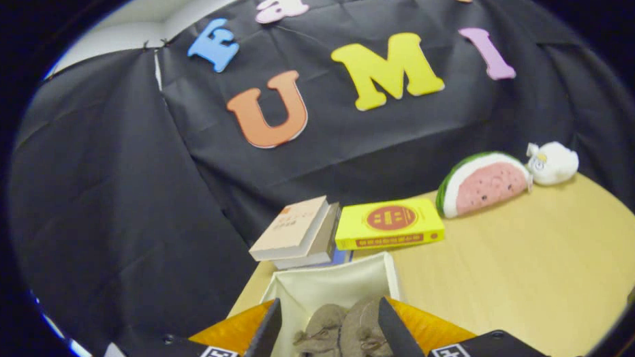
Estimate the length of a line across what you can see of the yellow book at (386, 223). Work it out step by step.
Physical span ≈ 26.9 cm
Edge pixels: (336, 229), (441, 218)
Span in the image = √((441 − 336)² + (229 − 218)²) = 106 px
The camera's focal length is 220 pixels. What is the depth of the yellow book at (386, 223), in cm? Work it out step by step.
Depth = focal length × physical span / span in the image = 220 × 26.9 / 106 = 55.8 cm
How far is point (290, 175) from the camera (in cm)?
87.3
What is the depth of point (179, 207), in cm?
76.3
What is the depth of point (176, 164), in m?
0.77
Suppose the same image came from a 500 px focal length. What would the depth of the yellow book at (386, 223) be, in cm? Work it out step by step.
Depth = focal length × physical span / span in the image = 500 × 26.9 / 106 = 126.9 cm
